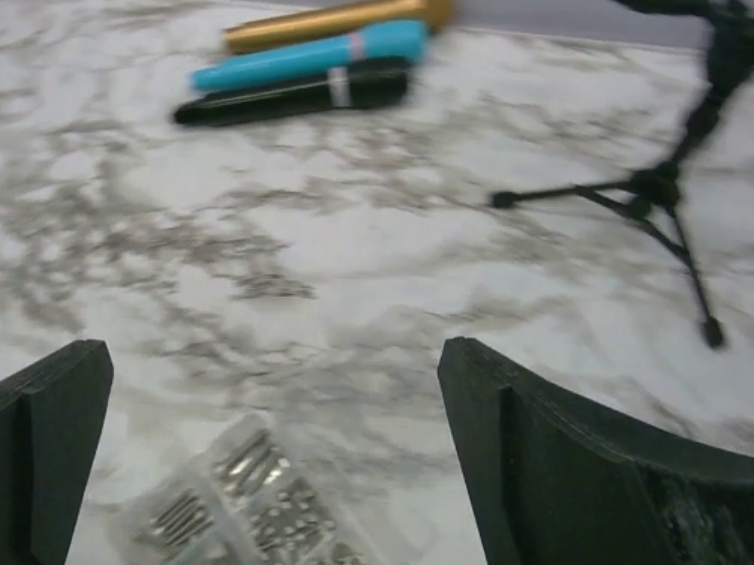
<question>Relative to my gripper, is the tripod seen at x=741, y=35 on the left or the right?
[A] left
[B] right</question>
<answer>[B] right</answer>
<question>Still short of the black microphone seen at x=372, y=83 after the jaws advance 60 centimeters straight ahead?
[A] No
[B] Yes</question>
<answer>[A] No</answer>
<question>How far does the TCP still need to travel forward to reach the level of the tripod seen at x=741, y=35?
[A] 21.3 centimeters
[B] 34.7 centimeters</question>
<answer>[A] 21.3 centimeters</answer>
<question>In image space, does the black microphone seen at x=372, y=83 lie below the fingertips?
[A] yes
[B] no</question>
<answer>[B] no</answer>
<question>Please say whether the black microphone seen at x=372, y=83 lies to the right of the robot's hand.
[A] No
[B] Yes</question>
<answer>[B] Yes</answer>
